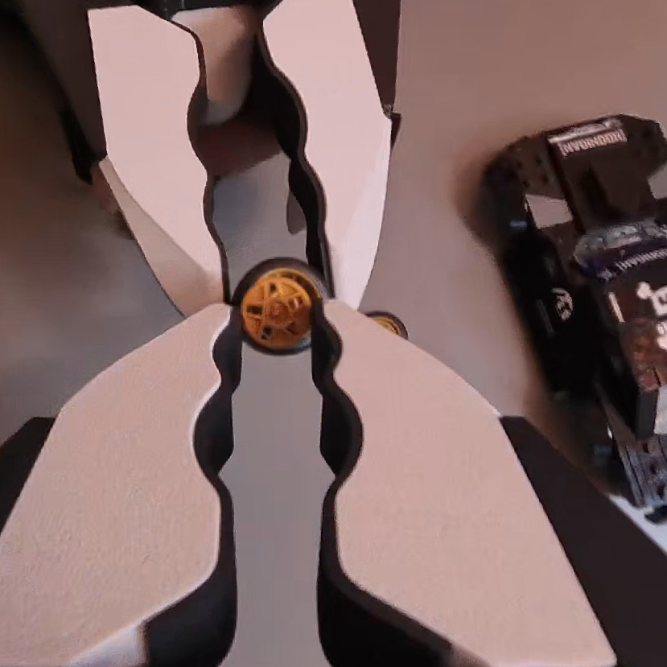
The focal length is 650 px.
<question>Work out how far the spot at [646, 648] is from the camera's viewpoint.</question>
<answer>Approx. 67 millimeters</answer>
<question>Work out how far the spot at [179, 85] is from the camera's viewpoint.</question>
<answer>Approx. 163 millimeters</answer>
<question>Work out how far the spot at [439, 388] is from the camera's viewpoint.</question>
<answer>Approx. 103 millimeters</answer>
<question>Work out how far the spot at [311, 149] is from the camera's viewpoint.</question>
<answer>Approx. 164 millimeters</answer>
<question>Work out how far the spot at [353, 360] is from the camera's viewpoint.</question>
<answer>Approx. 109 millimeters</answer>
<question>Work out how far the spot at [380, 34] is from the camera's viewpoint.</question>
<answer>Approx. 175 millimeters</answer>
